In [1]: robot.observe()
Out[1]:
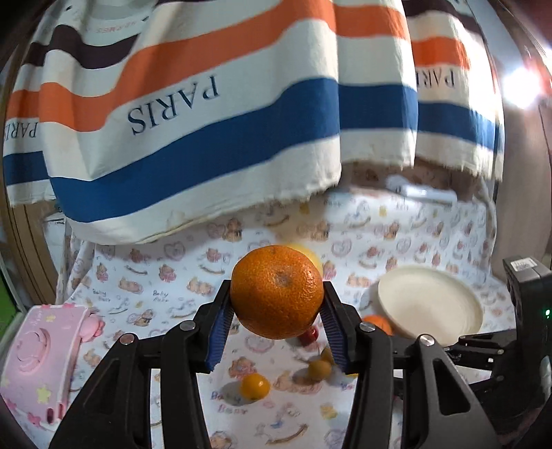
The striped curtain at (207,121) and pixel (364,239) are 29.4 cm apart.
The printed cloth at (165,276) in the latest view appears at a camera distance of 30.9 cm.
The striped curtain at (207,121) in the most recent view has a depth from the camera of 21.3 cm.
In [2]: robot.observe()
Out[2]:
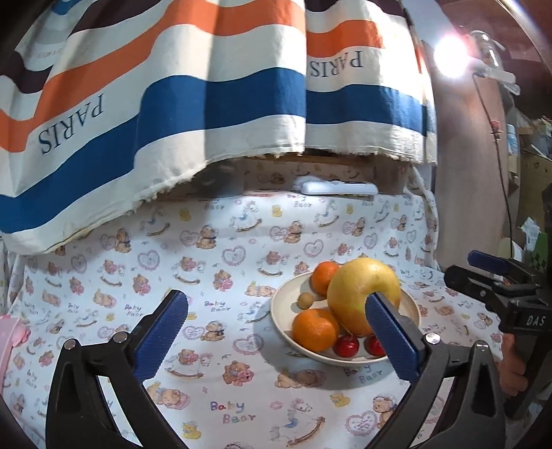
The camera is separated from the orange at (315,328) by 19.0 cm.
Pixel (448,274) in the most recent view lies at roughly 12.0 cm from the camera.
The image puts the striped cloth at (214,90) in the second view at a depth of 21.4 cm.
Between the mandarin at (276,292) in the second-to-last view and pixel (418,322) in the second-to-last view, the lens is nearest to the mandarin at (276,292) in the second-to-last view.
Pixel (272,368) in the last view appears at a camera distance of 18.4 cm.
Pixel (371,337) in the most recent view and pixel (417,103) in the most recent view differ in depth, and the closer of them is pixel (371,337) in the most recent view.
